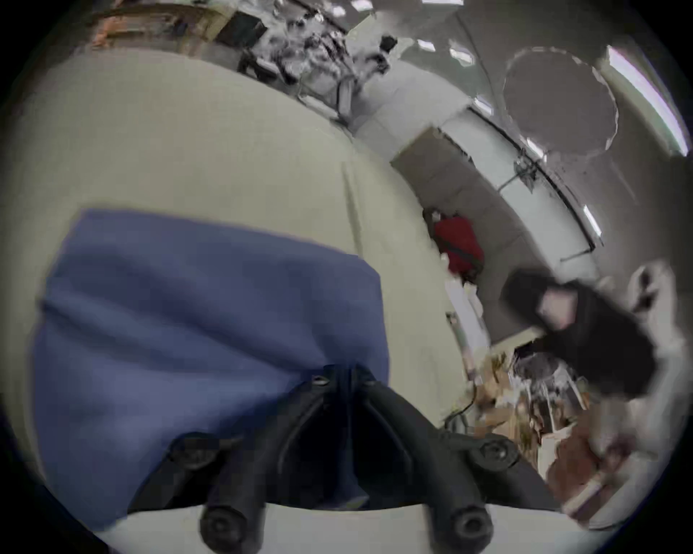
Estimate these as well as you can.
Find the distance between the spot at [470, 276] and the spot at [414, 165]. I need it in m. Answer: 0.631 m
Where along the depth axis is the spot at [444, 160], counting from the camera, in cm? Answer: 80.4 cm
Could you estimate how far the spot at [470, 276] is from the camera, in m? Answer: 0.677 m
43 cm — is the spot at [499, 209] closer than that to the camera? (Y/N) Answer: N
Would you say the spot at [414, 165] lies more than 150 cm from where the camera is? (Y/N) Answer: N
